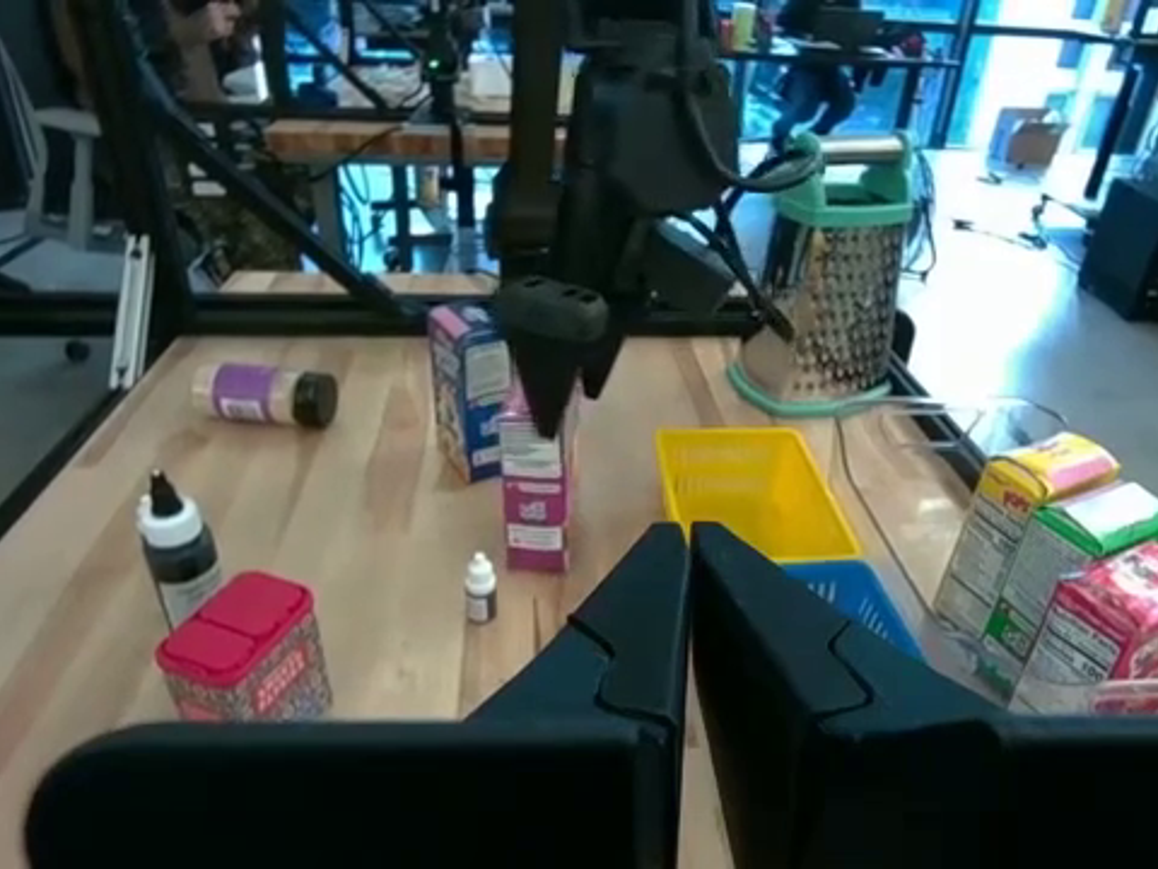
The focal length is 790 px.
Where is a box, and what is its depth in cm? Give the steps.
Location: (469, 351)
Edges: (466, 306), (478, 479)
Size in the image = √((478 − 466)² + (479 − 306)²) = 173 px
Actual size ≈ 13.3 cm
Distance = focal length × actual size / size in the image = 790 × 13.3 / 173 = 60.7 cm
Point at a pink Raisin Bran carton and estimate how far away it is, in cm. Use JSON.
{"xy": [1132, 614], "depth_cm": 34.5}
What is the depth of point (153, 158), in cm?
71.9
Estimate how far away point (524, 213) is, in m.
0.442
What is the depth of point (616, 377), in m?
0.781
